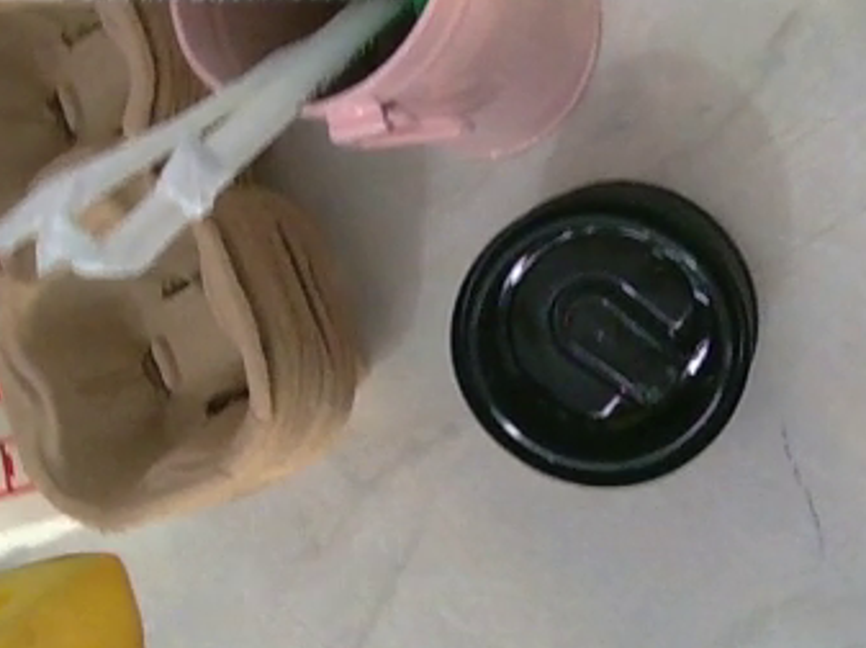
Query: will need to grip the black lid near (607, 315), how wide is it
Result: It's about 3.7 inches across.
Query: The black lid near (607, 315) is how far from the camera?
Result: Looks like 12.6 inches.
